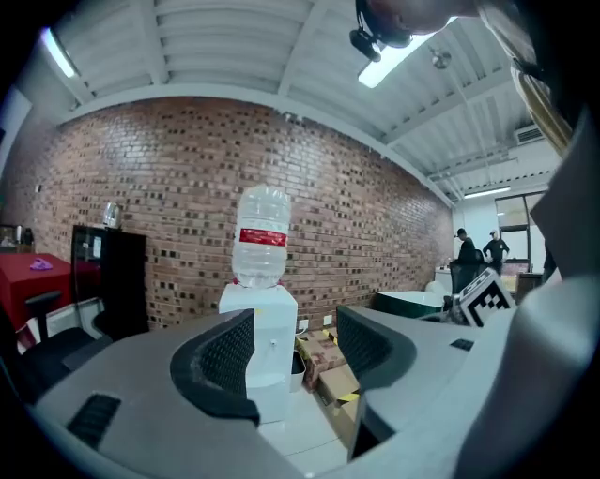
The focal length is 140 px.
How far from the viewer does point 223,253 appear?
938 millimetres

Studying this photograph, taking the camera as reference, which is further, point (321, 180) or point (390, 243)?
point (390, 243)

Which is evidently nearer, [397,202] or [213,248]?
[213,248]

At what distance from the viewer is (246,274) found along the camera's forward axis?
1.728 ft

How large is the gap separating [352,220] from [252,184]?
3.335 feet

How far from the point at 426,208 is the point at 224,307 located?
3525mm

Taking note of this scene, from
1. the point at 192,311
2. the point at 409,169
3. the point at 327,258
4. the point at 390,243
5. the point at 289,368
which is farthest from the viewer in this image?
the point at 409,169

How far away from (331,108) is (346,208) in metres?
1.446

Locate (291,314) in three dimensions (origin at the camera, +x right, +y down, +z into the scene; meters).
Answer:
(-0.033, 0.292, 0.512)

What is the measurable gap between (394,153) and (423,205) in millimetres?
1203

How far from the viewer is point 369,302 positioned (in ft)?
4.857

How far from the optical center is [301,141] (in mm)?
1213

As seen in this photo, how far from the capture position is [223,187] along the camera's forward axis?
0.944 metres

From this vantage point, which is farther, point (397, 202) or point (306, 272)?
point (397, 202)

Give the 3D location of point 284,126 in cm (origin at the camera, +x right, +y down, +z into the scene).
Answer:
(-14.7, -110.0, 114.8)

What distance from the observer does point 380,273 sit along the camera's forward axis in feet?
5.128

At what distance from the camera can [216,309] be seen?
88.9cm

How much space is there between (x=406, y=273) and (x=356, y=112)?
2452mm

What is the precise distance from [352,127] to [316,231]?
155.8cm

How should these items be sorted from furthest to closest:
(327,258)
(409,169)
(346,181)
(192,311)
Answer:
(409,169) → (346,181) → (327,258) → (192,311)

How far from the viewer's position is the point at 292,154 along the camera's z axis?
46.00 inches

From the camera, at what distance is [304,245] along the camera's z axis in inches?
46.62

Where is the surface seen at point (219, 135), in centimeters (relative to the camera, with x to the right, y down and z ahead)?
(-66.8, -86.0, 91.8)
